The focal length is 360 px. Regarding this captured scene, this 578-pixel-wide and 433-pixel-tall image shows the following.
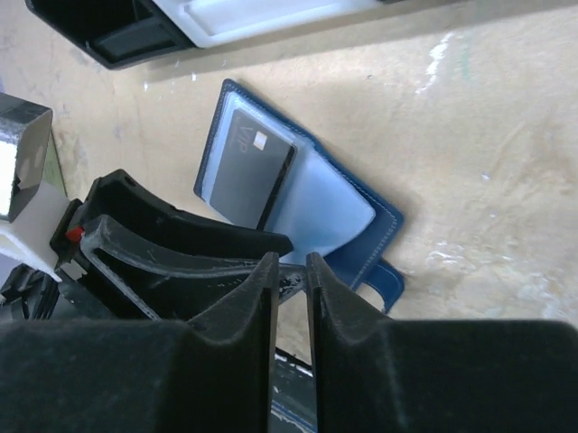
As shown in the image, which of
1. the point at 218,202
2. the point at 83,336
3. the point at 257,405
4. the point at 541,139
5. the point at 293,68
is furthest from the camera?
the point at 218,202

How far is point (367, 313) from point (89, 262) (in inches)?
5.20

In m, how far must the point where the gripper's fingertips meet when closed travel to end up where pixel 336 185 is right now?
0.08

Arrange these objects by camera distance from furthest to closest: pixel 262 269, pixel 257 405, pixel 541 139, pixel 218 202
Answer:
pixel 218 202, pixel 541 139, pixel 262 269, pixel 257 405

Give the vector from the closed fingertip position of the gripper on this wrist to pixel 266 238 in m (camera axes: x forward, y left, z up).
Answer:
(0.089, 0.018, 0.004)

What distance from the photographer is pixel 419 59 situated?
17.5cm

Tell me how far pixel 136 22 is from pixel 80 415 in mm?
268

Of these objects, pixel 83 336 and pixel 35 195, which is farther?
pixel 35 195

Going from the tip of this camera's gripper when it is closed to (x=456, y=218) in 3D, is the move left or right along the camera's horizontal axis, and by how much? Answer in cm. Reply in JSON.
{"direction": "right", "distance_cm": 8.7}

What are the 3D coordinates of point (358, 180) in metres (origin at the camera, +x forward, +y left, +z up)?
(0.214, -0.038, 0.024)

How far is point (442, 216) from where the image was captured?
0.630 feet

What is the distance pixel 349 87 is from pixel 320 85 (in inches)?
0.78

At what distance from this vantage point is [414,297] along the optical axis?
0.718 feet

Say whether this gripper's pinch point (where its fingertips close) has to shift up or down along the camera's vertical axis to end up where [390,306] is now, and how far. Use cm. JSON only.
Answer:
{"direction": "down", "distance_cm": 3.8}

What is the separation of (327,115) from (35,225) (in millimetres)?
163

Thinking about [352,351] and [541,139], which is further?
[541,139]

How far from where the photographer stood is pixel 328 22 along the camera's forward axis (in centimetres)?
19.8

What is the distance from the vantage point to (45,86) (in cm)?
45.8

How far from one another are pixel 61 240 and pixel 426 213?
0.608 ft

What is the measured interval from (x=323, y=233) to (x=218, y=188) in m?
0.10

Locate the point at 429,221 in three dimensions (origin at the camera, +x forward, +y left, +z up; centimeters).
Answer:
(19.8, -7.5, 0.0)

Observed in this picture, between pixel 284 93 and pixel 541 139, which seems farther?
pixel 284 93

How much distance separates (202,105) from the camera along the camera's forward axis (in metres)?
0.28

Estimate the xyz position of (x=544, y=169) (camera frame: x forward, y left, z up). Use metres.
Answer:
(0.157, -0.112, 0.023)

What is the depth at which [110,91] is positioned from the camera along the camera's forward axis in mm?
361

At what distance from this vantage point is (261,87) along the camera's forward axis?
0.790 ft

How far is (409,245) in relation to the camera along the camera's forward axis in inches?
8.25
